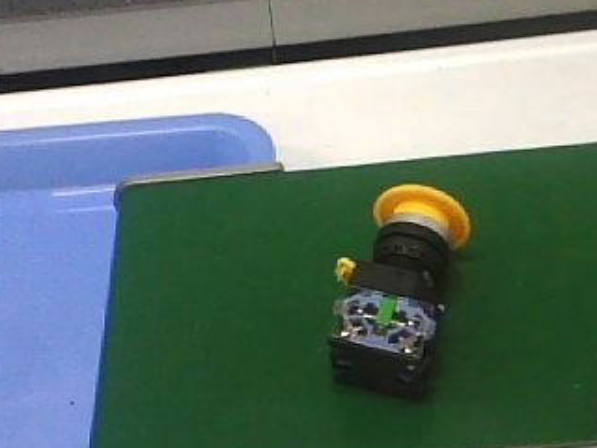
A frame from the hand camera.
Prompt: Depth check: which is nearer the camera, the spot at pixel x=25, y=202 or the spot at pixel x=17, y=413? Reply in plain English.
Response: Comparing the spot at pixel x=25, y=202 with the spot at pixel x=17, y=413, the nearer to the camera is the spot at pixel x=17, y=413.

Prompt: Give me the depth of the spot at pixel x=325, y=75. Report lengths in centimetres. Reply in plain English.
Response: Seen from the camera, the spot at pixel x=325, y=75 lies at a depth of 58.0 cm.

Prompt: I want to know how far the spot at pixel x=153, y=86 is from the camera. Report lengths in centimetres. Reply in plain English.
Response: The distance between the lens and the spot at pixel x=153, y=86 is 58.4 cm.

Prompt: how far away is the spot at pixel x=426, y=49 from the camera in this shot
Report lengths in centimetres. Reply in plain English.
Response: The depth of the spot at pixel x=426, y=49 is 59.2 cm.

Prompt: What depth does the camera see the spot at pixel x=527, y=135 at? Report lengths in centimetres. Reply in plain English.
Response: Looking through the camera, the spot at pixel x=527, y=135 is about 52.7 cm away.

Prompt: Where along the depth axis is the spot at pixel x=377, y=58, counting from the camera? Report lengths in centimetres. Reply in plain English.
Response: From where the picture was taken, the spot at pixel x=377, y=58 is about 58.7 cm away.

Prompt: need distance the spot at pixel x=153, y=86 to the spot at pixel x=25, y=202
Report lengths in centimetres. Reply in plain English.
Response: The spot at pixel x=153, y=86 and the spot at pixel x=25, y=202 are 12.0 cm apart.

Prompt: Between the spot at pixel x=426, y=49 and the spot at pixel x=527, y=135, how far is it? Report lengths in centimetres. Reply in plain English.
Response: Taking depth into account, the spot at pixel x=527, y=135 and the spot at pixel x=426, y=49 are 10.2 cm apart.

